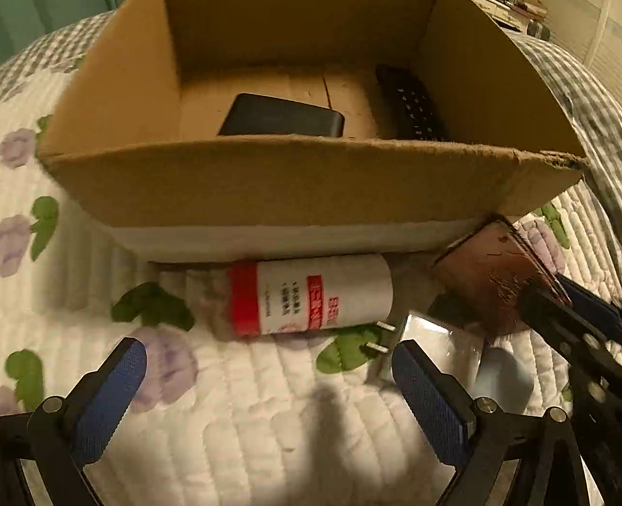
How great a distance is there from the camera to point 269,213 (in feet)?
0.319

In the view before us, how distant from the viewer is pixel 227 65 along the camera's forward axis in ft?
0.701

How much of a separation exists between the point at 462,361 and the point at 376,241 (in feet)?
0.281

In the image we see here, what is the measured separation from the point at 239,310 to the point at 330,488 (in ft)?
0.316

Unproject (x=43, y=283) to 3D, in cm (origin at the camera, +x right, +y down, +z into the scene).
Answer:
(-15.7, 1.8, 12.4)

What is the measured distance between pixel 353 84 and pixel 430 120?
0.234 ft

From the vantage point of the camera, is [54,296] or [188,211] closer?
[188,211]

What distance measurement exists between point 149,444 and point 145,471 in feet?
0.047

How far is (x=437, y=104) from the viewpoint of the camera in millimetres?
211

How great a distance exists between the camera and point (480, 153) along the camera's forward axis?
0.073 m

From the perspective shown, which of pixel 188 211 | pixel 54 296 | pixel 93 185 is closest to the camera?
pixel 93 185

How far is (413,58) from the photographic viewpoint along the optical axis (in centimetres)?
22.3

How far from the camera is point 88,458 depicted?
0.157 ft

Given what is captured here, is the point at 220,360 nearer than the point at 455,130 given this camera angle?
Yes

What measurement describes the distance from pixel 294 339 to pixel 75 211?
0.523ft

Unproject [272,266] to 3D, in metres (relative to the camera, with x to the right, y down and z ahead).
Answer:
(-0.018, 0.006, 0.137)

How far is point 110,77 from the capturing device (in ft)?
0.304

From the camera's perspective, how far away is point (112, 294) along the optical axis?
0.138 meters

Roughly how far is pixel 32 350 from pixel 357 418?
0.583 feet

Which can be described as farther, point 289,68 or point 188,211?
point 289,68

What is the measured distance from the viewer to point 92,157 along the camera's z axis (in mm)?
58

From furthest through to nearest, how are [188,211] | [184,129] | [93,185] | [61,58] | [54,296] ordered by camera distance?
1. [61,58]
2. [184,129]
3. [54,296]
4. [188,211]
5. [93,185]

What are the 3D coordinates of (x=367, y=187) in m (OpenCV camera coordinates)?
(0.017, -0.019, 0.086)
